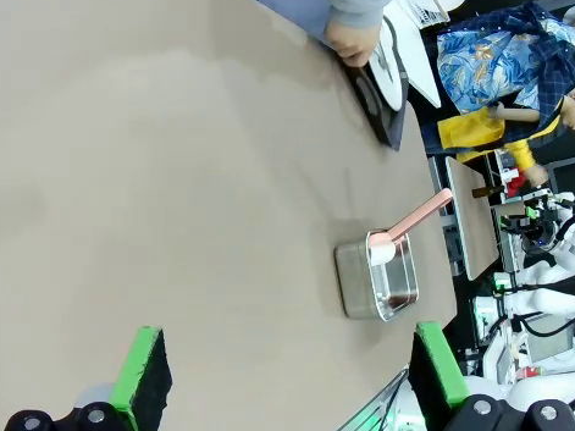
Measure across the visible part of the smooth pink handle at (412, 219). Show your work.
True size ~ 10.8 cm
Edge pixels: (389, 236), (451, 192)
Size in the image = sqrt((451 - 389)**2 + (236 - 192)**2) = 76 px
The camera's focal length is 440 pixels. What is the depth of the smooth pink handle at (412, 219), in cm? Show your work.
Depth = focal length * true size / size in the image = 440 * 10.8 / 76 = 62.5 cm
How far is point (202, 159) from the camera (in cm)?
42.8
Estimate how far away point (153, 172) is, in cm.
37.3
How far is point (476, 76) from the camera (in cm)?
176.2
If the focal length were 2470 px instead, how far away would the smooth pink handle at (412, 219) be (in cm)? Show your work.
Depth = focal length * true size / size in the image = 2470 * 10.8 / 76 = 351.0 cm
